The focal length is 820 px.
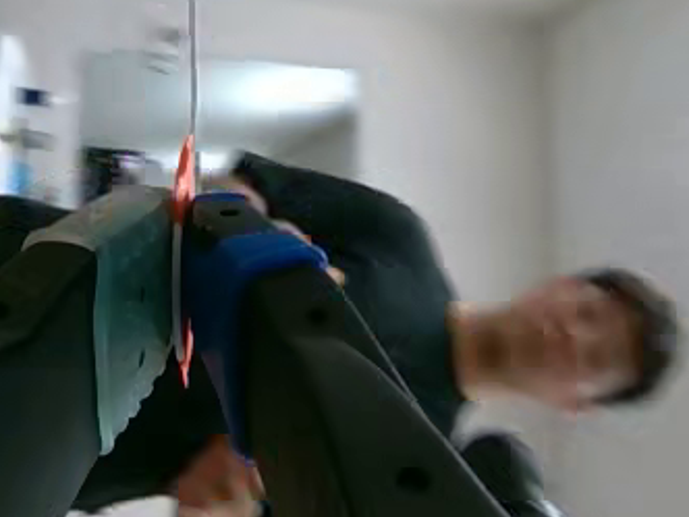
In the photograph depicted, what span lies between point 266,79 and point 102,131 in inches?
22.72

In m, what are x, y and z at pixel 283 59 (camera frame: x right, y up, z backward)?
(-0.194, 0.625, -2.509)

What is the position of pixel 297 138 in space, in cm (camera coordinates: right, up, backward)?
(-17.7, 44.7, -298.7)

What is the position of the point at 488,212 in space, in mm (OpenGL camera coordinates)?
(461, 152, -2700)

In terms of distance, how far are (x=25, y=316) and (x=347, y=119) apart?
2596 millimetres

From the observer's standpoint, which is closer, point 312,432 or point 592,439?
point 312,432

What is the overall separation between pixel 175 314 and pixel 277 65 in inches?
96.83

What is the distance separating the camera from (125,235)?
0.10m

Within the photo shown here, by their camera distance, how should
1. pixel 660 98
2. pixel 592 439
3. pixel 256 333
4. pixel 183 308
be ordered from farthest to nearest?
pixel 592 439 > pixel 660 98 > pixel 183 308 > pixel 256 333

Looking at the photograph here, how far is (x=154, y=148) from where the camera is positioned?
8.890 feet

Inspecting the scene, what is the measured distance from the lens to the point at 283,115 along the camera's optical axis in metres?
2.80

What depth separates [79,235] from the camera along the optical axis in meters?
0.10

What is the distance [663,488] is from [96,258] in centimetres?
236.4

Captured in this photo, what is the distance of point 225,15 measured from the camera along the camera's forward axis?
8.071 feet

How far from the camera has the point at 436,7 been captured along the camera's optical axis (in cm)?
251.3

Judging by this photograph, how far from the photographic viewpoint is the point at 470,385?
1002 millimetres

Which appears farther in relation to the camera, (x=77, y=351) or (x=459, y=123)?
(x=459, y=123)

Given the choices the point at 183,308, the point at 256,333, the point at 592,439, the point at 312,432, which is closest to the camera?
the point at 312,432

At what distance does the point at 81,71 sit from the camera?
2.52m

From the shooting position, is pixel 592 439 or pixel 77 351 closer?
pixel 77 351

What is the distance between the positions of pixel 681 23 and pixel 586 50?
0.42m

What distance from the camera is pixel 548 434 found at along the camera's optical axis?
9.072 feet
